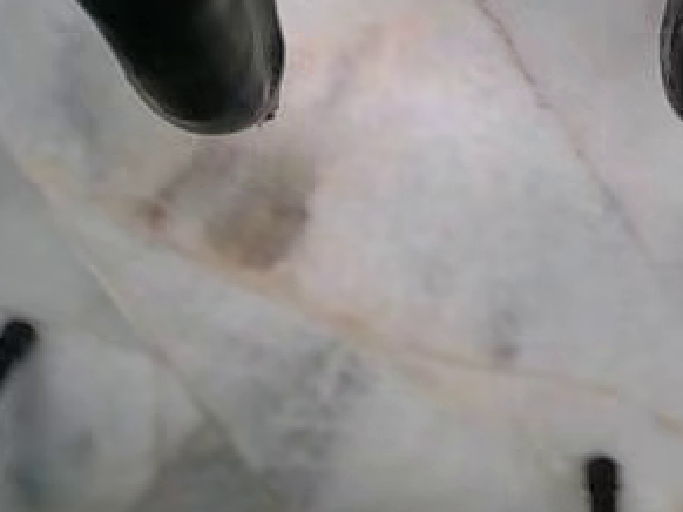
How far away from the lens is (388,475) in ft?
2.213

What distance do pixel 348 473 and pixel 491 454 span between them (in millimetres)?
101

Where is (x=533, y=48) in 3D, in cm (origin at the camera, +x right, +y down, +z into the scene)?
(12.7, -13.7, 60.3)

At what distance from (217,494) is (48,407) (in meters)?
0.132

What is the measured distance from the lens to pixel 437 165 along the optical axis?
62.7 centimetres

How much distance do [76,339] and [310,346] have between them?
6.37 inches

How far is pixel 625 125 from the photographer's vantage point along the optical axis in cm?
60.7

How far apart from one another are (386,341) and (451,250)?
79 mm

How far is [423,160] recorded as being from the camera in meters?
0.628

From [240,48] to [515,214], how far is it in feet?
1.824

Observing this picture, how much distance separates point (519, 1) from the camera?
0.597 meters

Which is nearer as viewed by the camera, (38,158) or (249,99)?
(249,99)

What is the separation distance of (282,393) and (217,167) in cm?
16.2

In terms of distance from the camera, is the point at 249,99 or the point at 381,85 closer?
the point at 249,99

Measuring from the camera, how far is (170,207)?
65.8cm

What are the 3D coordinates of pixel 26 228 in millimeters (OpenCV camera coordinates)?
(-212, -20, 672)

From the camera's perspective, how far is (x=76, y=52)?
64.4 centimetres

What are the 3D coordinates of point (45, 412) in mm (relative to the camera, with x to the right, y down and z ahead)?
(-202, 106, 693)

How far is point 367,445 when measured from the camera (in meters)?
0.673

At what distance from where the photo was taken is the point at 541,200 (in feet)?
2.049
